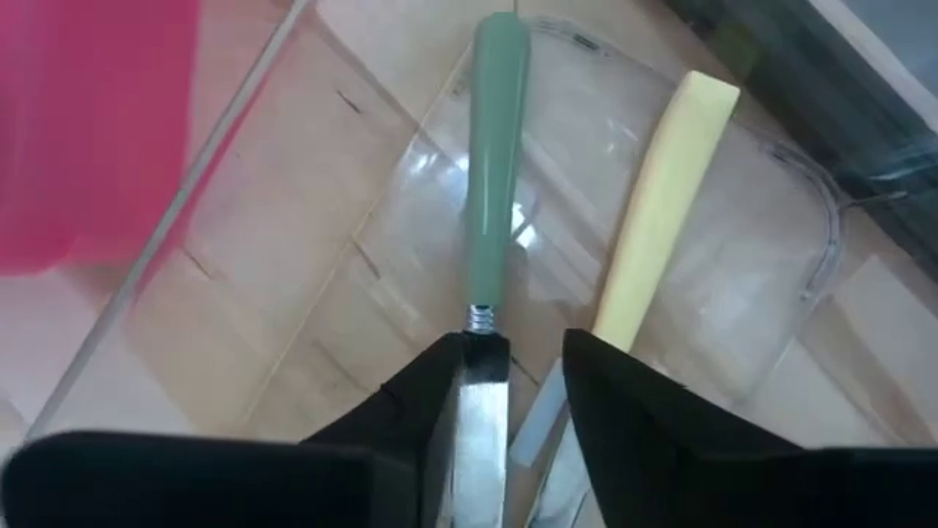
After a horizontal flip of this photo, the gripper would be on which side of the yellow-handled knife at [667, 198]: left or right? right
If a spotlight crossed the photo starting at the right edge, would it light the yellow-handled knife at [667, 198] after or before lighting the centre? before
